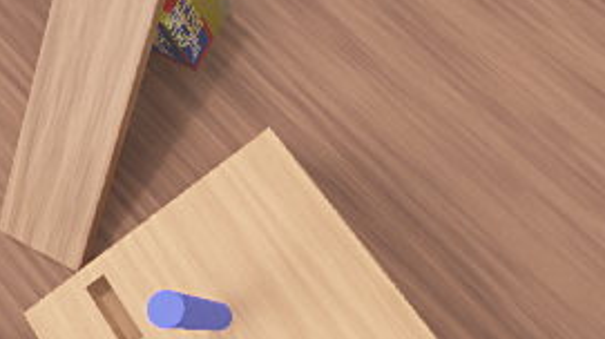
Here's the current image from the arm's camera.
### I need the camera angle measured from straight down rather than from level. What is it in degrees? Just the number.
15

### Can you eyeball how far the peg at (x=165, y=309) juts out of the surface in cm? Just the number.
5.9

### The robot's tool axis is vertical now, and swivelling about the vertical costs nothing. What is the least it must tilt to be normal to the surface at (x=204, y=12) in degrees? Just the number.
90

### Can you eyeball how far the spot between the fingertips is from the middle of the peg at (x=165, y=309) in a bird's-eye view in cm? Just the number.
4.5

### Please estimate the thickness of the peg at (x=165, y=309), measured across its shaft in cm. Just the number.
0.9

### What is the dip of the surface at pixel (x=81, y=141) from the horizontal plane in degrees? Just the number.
25

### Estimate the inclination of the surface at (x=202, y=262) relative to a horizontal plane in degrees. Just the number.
0

